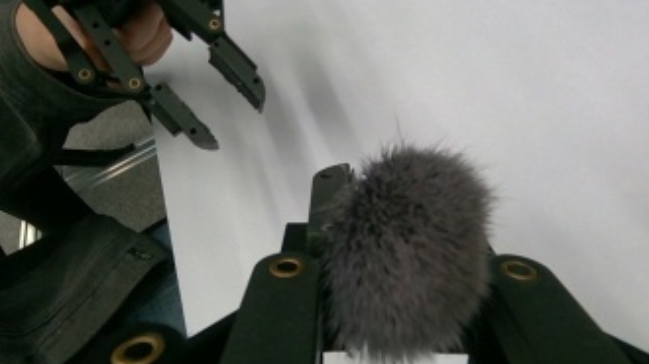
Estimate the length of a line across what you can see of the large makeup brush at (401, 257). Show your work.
True span ≈ 2.8 cm
Endpoints: (323, 253), (488, 262)
Span in pixels = √((488 − 323)² + (262 − 253)²) = 165 px
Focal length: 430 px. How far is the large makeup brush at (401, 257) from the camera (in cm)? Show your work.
Depth = focal length × true span ÷ span in pixels = 430 × 2.8 ÷ 165 = 7.3 cm
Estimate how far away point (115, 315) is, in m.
0.36
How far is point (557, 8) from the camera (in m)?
0.28
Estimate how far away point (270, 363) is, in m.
0.05
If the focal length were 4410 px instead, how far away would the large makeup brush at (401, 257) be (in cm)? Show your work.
Depth = focal length × true span ÷ span in pixels = 4410 × 2.8 ÷ 165 = 74.8 cm
